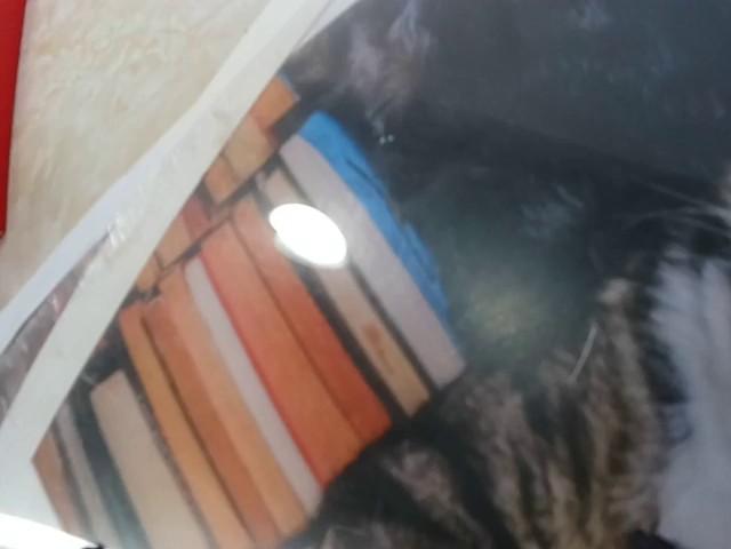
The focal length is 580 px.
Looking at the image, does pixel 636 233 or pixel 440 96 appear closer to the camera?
pixel 636 233

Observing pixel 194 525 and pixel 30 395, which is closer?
pixel 194 525

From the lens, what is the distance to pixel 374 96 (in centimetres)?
15.2

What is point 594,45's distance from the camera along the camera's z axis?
4.93 inches

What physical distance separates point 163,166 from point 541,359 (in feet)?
0.456

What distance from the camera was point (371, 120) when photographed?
15.0 cm

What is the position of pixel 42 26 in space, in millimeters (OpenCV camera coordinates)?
(-181, -142, 294)

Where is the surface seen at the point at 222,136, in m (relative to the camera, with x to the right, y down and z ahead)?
(-0.043, -0.043, 0.178)

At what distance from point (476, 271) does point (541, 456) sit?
0.042 m

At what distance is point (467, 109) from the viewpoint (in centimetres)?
13.7

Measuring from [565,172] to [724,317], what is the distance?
4.5 centimetres

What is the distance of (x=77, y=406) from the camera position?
182 mm

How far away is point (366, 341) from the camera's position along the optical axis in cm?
13.5

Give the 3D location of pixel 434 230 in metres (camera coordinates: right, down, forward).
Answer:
(0.017, -0.010, 0.133)

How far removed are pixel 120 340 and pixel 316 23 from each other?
0.117 m

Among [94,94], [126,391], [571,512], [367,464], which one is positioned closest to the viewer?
[571,512]

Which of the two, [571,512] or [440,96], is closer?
[571,512]

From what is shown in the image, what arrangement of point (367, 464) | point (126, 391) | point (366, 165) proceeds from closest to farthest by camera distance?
point (367, 464)
point (366, 165)
point (126, 391)

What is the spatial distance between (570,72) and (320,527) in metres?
0.120

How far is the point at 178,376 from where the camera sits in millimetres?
161

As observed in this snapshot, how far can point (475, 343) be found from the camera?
0.122 meters

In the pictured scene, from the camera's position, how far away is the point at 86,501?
0.554ft

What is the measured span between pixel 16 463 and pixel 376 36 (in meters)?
0.196
